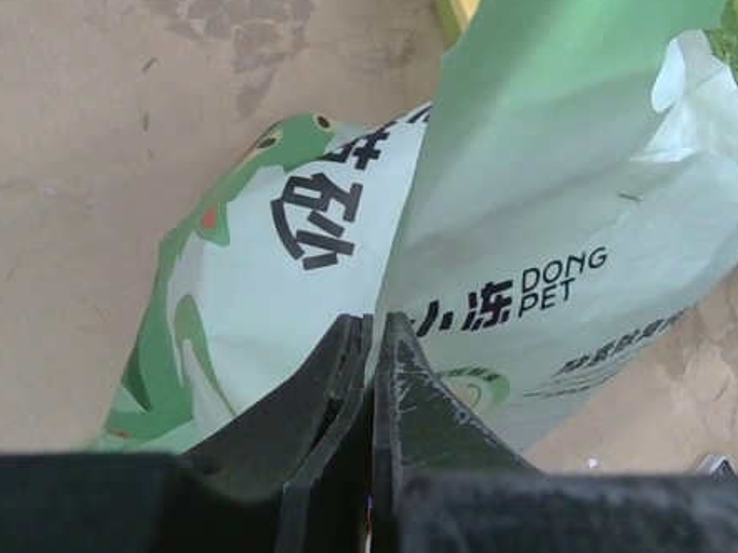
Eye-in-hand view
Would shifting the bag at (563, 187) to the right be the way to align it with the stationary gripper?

No

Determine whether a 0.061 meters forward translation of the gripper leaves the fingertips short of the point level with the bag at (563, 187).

No

